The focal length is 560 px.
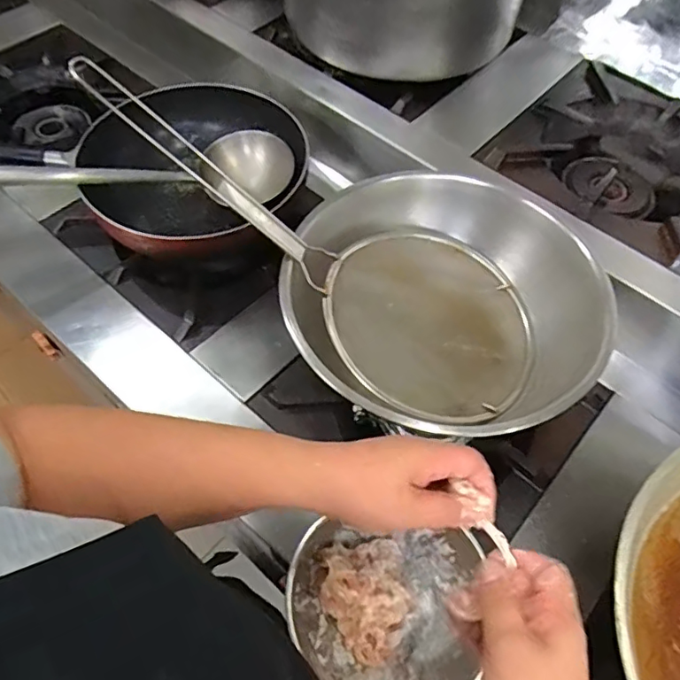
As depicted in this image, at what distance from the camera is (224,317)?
68.3cm

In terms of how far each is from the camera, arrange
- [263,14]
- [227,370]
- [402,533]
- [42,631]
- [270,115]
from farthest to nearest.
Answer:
[263,14] > [270,115] > [227,370] > [402,533] > [42,631]

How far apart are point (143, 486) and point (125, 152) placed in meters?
0.506

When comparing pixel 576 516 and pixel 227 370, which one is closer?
pixel 576 516

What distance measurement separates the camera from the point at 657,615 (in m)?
0.463

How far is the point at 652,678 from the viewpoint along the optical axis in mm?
441

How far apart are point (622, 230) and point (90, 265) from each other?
721mm

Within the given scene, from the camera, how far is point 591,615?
516 millimetres

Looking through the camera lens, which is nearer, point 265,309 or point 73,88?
point 265,309

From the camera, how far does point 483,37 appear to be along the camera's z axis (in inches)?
29.63

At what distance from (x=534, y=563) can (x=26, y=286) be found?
0.718m

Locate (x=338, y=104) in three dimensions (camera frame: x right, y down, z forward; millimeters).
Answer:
(-2, -333, 795)

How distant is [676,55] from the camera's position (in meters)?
0.794

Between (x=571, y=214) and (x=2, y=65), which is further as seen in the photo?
(x=2, y=65)

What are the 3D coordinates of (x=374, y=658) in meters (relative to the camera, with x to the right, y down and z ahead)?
(0.029, 0.271, 0.479)

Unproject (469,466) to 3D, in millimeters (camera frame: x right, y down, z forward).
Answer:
(86, 83, 372)

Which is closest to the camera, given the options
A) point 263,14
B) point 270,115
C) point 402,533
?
point 402,533

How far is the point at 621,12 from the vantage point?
799mm

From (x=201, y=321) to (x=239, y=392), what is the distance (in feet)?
0.335

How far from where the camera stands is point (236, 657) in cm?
23.0

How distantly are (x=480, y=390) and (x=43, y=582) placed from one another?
0.484m

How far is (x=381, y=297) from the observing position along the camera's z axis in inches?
24.90

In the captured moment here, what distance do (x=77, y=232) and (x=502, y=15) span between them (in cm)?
63.0
